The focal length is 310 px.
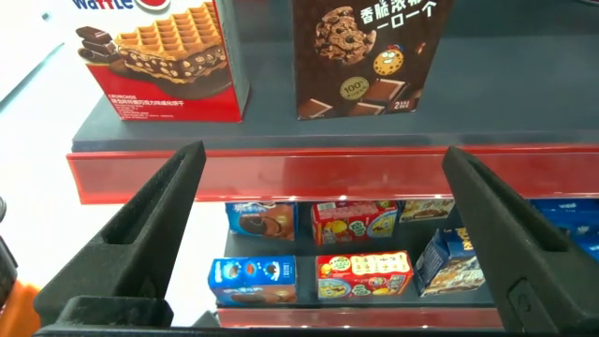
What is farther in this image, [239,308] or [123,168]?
[239,308]

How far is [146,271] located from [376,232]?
0.490m

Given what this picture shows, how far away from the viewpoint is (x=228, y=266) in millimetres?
451

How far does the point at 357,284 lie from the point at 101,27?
1.387 ft

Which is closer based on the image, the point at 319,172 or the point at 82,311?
the point at 82,311

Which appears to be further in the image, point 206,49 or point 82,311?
point 206,49

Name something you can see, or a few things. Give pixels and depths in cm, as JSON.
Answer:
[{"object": "waffle box", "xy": [165, 56], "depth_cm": 18.3}]

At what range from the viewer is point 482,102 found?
0.224 metres

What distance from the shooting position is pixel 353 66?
0.180m

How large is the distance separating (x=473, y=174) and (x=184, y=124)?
187 millimetres

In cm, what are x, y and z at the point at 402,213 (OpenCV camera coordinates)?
(18.4, 7.3, 53.9)

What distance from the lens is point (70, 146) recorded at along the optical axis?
21.5cm

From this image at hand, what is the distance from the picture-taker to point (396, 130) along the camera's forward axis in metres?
0.203

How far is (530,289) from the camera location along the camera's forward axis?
3.02 inches

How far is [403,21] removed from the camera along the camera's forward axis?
0.159 metres

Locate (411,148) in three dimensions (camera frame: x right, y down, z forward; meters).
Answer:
(0.075, -0.016, 0.203)

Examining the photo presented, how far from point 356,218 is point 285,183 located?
0.312m

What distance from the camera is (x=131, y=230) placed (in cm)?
8.4
